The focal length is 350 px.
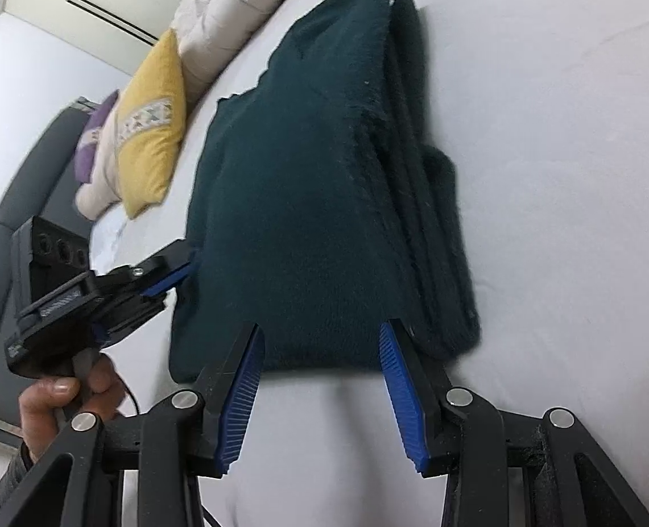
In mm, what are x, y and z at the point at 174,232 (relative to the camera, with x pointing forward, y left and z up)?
(442, 202, 40)

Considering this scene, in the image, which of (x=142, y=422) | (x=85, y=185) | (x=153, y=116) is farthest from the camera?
(x=85, y=185)

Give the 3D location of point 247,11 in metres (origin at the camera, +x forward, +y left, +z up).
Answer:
(0.564, 0.157, 0.506)

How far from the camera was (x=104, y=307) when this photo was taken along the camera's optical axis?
0.700 ft

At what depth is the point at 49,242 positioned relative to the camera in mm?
246

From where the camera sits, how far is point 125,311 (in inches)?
9.49

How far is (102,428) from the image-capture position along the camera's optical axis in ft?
0.20

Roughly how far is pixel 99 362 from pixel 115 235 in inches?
44.70

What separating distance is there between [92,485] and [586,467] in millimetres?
98

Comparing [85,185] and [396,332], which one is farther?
[85,185]

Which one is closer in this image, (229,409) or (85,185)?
(229,409)

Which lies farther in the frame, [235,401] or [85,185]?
[85,185]

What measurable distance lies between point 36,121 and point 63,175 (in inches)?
27.97

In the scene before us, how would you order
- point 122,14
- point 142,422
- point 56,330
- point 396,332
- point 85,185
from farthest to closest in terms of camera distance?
point 122,14 > point 85,185 > point 56,330 > point 396,332 > point 142,422

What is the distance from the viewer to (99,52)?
1.96m

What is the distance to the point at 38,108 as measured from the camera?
1.76m

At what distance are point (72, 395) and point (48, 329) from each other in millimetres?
63

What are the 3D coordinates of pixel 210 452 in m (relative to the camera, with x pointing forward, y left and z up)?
(0.063, 0.024, -0.039)

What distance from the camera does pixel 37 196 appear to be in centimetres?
153.8

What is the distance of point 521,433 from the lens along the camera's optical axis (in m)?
0.06

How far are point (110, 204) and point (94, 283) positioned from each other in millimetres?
1291

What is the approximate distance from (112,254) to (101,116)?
646 millimetres

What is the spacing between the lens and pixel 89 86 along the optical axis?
2007 millimetres
